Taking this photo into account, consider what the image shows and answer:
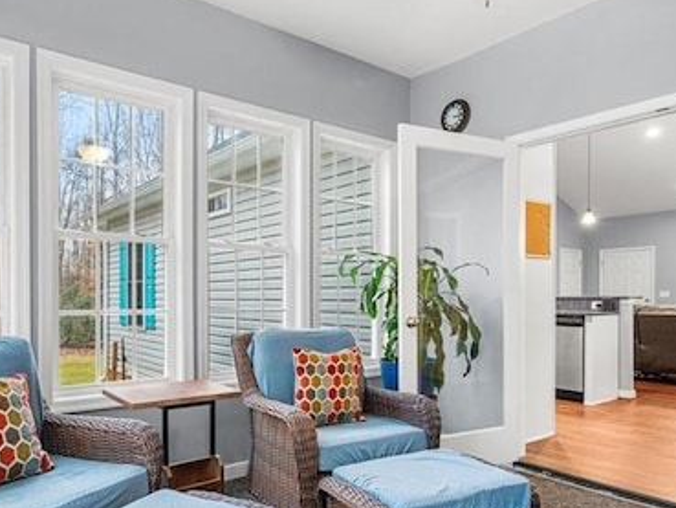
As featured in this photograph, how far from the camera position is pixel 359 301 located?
414 centimetres

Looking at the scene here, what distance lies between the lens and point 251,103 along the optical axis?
3584mm

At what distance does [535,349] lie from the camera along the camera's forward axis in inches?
166

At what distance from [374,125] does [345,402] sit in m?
2.27

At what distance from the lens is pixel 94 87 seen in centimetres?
305

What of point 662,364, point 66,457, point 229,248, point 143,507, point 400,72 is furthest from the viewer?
point 662,364

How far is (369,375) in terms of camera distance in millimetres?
4004

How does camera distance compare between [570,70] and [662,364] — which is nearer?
[570,70]

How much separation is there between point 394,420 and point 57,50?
2.50 metres

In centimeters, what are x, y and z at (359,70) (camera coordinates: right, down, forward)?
(15, -130, 421)

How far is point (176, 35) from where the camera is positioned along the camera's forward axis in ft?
10.8

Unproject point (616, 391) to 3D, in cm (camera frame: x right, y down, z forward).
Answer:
(303, 151, 611)

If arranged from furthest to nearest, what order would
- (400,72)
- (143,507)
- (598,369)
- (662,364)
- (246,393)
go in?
(662,364) > (598,369) > (400,72) > (246,393) > (143,507)

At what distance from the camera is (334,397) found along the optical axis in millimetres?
2747

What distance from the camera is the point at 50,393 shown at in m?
2.71

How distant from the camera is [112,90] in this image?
311 centimetres

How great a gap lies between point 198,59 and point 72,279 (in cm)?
146

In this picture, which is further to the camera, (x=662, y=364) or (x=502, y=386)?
(x=662, y=364)

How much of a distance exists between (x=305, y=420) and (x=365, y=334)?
1.90 m

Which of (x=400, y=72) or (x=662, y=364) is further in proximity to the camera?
(x=662, y=364)

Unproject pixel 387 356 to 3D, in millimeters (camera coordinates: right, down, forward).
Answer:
(331, 701, 3762)

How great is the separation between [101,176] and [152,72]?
65 centimetres

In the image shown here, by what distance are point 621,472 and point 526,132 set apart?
223cm
